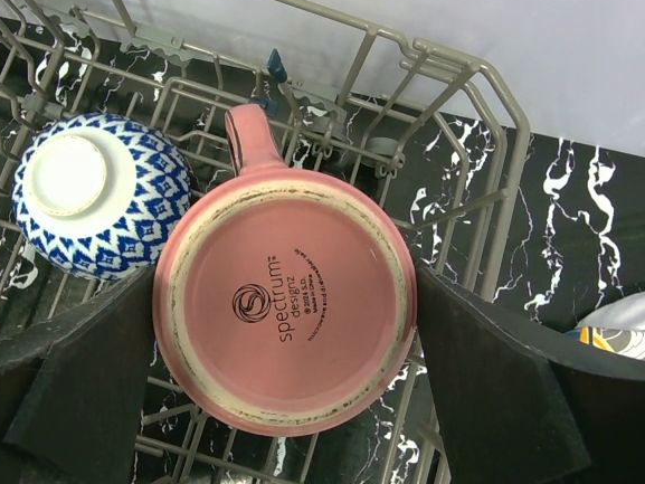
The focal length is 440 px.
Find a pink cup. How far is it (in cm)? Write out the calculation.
Location: (285, 287)
Edge pixels: (229, 422), (341, 181)
Size in pixels = √((341 − 229)² + (422 − 181)²) = 266 px
Real size ≈ 8.2 cm
Depth = focal length × real size / size in pixels = 440 × 8.2 / 266 = 13.6 cm
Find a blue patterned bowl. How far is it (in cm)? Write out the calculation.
Location: (102, 192)
Edge pixels: (56, 265), (139, 124)
Size in pixels = √((139 − 56)² + (265 − 124)²) = 164 px
Real size ≈ 10.4 cm
Depth = focal length × real size / size in pixels = 440 × 10.4 / 164 = 27.9 cm
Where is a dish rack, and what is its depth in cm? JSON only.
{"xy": [313, 120], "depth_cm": 34.6}
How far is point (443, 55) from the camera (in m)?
0.22
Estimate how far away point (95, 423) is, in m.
0.10
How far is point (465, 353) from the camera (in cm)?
10.3
